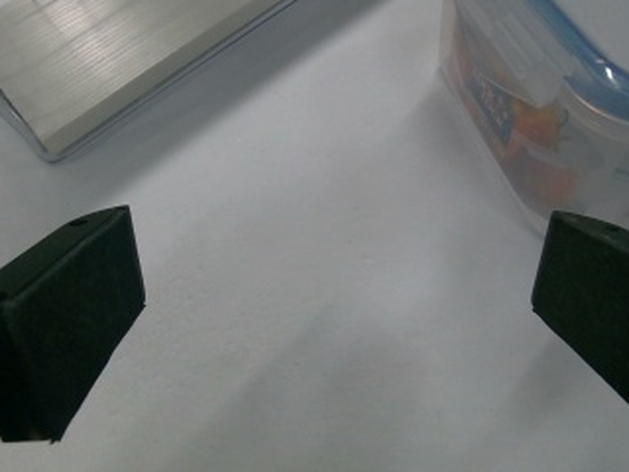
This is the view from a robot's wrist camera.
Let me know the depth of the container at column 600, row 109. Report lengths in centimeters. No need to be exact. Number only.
9
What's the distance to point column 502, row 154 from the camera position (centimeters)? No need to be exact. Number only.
15
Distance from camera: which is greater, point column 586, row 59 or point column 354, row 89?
point column 354, row 89
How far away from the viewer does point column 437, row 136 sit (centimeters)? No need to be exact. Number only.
18
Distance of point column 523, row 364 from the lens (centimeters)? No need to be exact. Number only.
13
